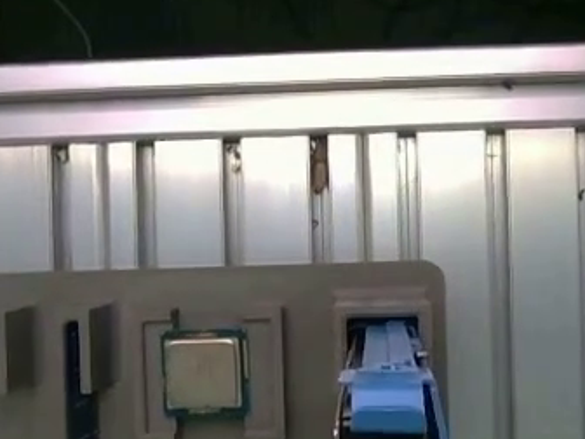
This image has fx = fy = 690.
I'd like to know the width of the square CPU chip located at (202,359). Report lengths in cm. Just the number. 3.6
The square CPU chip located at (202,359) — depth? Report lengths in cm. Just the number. 29.3
